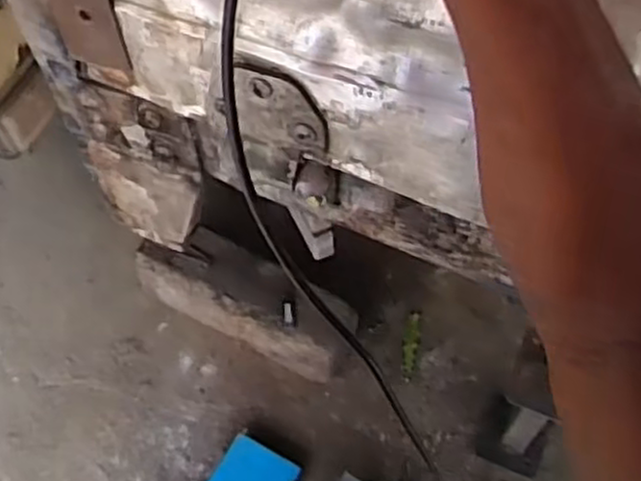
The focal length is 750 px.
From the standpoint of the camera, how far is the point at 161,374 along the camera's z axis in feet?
5.391

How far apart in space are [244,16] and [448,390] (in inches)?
50.76

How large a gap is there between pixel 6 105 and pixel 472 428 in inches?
43.74

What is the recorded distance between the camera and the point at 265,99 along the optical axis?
1.630ft

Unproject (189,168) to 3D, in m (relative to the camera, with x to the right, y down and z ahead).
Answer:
(-0.109, -0.060, 0.637)

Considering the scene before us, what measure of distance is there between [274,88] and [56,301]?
1472 mm

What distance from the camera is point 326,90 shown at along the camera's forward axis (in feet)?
1.567

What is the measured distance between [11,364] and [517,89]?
64.04 inches

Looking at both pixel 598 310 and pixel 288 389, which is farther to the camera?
pixel 288 389

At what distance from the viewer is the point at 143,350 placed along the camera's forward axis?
1.689 metres

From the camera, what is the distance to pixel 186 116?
575 millimetres

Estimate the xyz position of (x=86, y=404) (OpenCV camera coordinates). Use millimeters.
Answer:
(-503, 352, 1610)

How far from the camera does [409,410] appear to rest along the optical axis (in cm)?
167.0

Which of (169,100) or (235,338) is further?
(235,338)

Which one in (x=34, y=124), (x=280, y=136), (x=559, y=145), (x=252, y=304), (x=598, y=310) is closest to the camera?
(x=559, y=145)

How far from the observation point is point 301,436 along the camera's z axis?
5.194 feet

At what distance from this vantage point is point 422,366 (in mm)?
1769

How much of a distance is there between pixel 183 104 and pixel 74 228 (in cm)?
143.0

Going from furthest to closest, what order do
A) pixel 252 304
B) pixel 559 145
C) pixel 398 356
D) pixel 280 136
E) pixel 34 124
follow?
pixel 398 356, pixel 252 304, pixel 34 124, pixel 280 136, pixel 559 145

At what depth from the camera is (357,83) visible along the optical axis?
0.465 meters

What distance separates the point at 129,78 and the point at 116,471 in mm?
1195

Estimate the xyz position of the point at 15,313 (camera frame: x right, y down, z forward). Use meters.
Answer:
(-0.712, 0.171, 1.768)

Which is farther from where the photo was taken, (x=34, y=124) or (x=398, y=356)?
(x=398, y=356)
